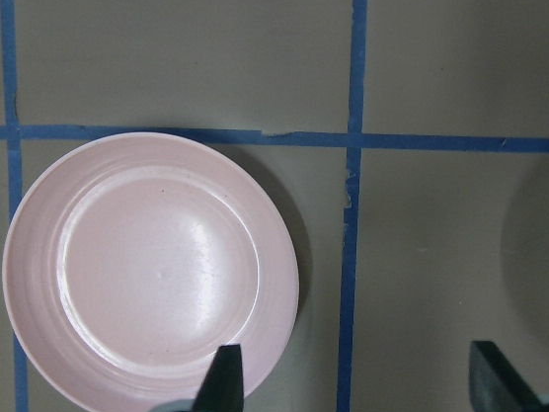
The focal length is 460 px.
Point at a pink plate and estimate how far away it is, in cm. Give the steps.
Pixel: (150, 258)
Edges: (8, 311), (288, 235)
Apparent span = √((288 - 8)² + (311 - 235)²) = 290 px
Real span ≈ 20.3 cm
Depth = focal length · real span / apparent span = 460 · 20.3 / 290 = 32.2 cm
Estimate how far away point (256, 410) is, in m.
0.342
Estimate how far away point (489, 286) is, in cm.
32.3
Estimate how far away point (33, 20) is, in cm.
31.6
